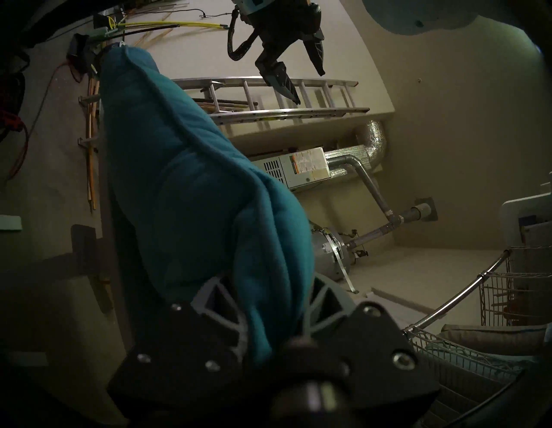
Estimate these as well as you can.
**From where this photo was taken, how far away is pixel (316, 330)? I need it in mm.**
About 71 mm.

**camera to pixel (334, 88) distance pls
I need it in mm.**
It's about 2233 mm away.

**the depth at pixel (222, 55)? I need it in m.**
Approximately 2.008 m.

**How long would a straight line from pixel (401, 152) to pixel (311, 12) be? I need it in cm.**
It's about 276.5 cm.

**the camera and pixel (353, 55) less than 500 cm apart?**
yes

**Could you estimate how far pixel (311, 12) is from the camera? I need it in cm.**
That's 24.6 cm.

